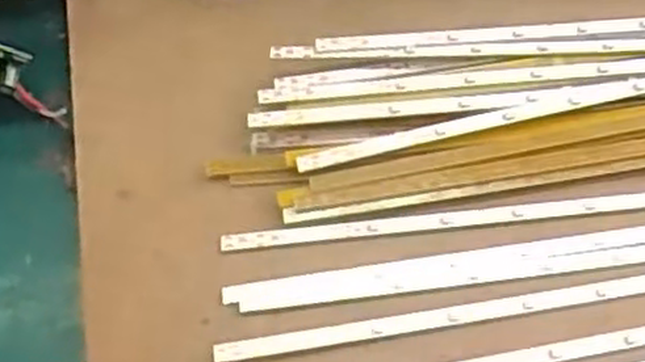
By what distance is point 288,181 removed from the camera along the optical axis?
0.998ft

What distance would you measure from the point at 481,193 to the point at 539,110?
3.7cm

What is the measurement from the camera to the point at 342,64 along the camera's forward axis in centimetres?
32.4

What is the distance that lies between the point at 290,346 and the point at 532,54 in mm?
140

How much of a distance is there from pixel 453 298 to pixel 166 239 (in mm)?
98

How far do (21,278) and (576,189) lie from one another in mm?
189

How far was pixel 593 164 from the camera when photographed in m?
0.301

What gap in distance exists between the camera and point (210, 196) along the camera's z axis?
0.307m

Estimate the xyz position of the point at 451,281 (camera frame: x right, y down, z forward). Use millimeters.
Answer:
(42, 33, 288)

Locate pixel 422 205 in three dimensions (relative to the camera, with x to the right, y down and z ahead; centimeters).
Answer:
(3.5, 0.8, 30.2)

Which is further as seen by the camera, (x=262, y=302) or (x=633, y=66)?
(x=633, y=66)

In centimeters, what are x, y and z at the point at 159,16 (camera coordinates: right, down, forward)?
(-6.3, -6.4, 34.6)

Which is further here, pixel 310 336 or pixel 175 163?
pixel 175 163

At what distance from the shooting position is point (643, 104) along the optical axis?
0.310 meters

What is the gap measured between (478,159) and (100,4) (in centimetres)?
16.0

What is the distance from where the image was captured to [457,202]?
30.2 cm

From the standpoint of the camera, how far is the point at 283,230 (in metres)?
0.299

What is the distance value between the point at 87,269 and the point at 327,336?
0.083 m

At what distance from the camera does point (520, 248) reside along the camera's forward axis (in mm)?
294

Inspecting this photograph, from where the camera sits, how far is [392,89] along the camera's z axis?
0.315m
